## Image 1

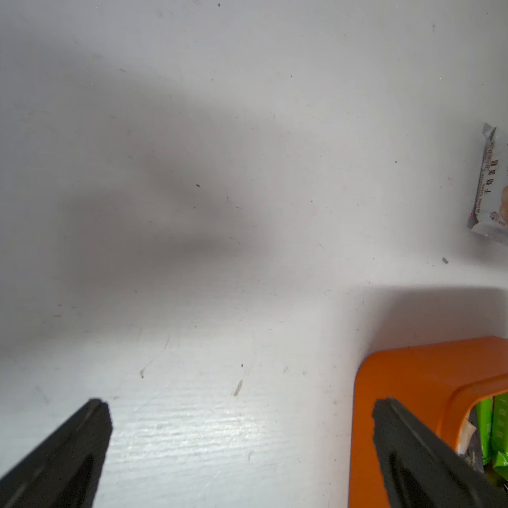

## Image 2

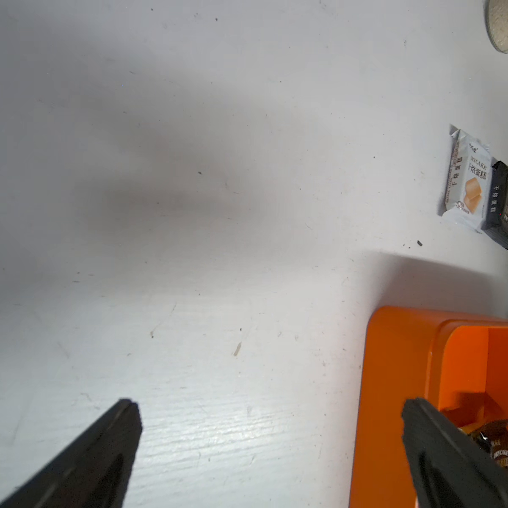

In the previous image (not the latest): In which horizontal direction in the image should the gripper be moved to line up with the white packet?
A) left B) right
B)
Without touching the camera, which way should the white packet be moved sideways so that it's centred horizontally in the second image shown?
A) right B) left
B)
